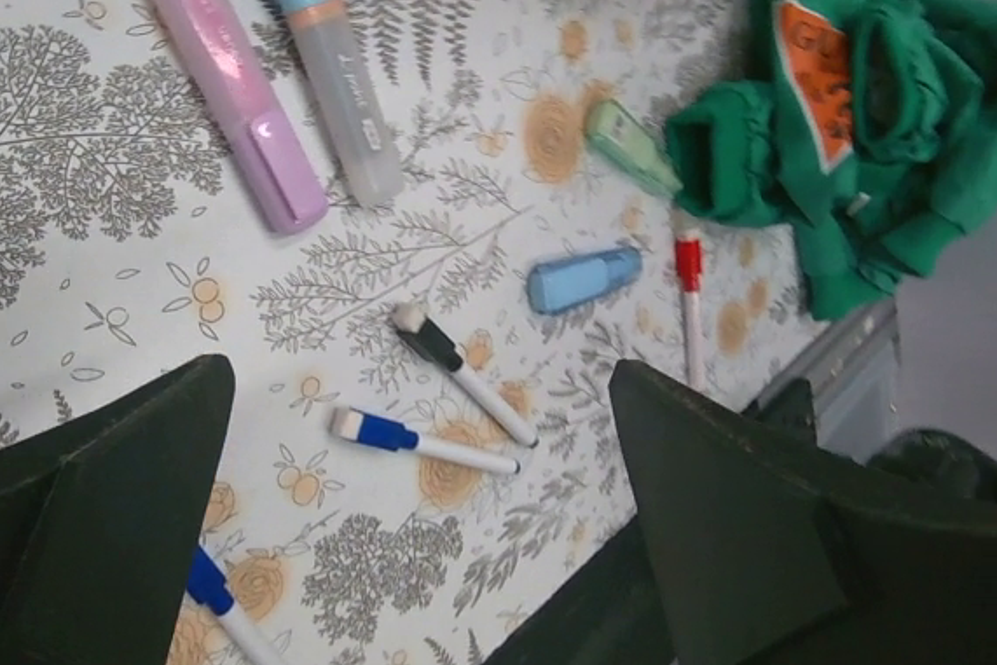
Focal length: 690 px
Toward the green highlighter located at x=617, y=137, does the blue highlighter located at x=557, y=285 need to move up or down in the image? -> up
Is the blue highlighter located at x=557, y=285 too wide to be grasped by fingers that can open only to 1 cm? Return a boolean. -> true
